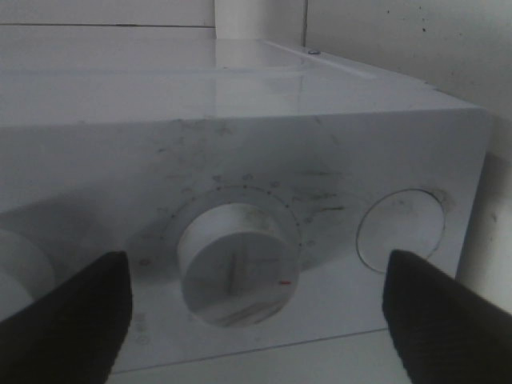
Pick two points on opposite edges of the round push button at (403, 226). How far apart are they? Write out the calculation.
True size: about 3.5 cm
Endpoints: (356, 244), (444, 212)
Apparent size = sqrt((444 - 356)^2 + (244 - 212)^2) = 94 px
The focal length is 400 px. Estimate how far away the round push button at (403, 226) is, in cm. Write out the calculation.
Distance from the camera = focal length * true size / apparent size = 400 * 3.5 / 94 = 14.9 cm
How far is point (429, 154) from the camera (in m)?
0.14
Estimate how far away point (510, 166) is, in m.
0.15
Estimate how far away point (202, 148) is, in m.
0.12
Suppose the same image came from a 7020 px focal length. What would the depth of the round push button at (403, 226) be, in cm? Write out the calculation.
Distance from the camera = focal length * true size / apparent size = 7020 * 3.5 / 94 = 261.4 cm
